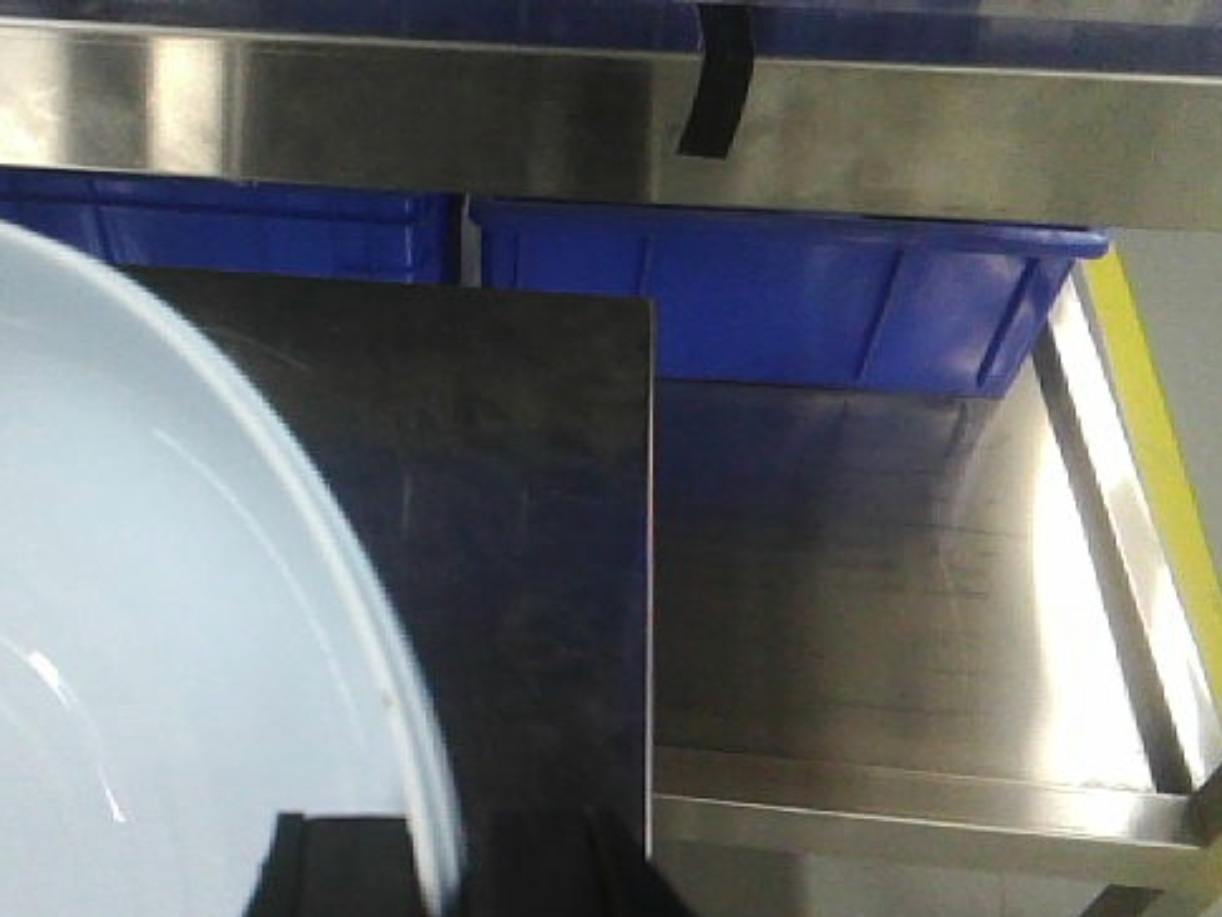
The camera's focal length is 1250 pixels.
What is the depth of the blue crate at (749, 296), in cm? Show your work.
Real size ≈ 44.9 cm
Endpoints: (485, 283), (1047, 312)
Size in pixels = √((1047 - 485)² + (312 - 283)²) = 563 px
Distance from the camera = focal length · real size / size in pixels = 1250 · 44.9 / 563 = 99.7 cm
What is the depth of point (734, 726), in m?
0.870
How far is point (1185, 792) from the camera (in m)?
0.813
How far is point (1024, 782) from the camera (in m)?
0.826
